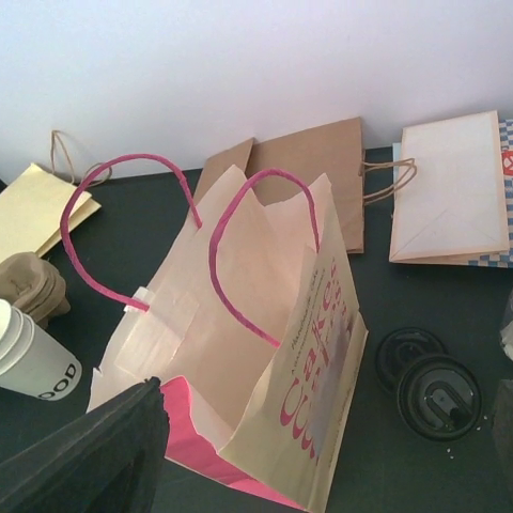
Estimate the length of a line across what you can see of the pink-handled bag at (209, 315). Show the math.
True size ≈ 23.8 cm
Endpoints: (191, 468), (226, 172)
Apparent size = √((226 − 191)² + (468 − 172)²) = 298 px
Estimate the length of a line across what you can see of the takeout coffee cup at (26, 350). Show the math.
True size ≈ 8.4 cm
Endpoints: (15, 390), (35, 323)
Apparent size = √((35 − 15)² + (390 − 323)²) = 70 px
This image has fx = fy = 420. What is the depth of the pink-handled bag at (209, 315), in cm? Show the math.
Depth = focal length × true size ÷ apparent size = 420 × 23.8 ÷ 298 = 33.5 cm
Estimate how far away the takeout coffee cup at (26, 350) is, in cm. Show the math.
Depth = focal length × true size ÷ apparent size = 420 × 8.4 ÷ 70 = 50.4 cm
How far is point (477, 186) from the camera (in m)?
0.569
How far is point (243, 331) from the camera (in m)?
0.386
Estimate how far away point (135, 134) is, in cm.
77.4
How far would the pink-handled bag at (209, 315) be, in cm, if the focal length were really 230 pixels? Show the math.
Depth = focal length × true size ÷ apparent size = 230 × 23.8 ÷ 298 = 18.4 cm
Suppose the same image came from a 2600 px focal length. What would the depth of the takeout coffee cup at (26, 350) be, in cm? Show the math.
Depth = focal length × true size ÷ apparent size = 2600 × 8.4 ÷ 70 = 312.0 cm
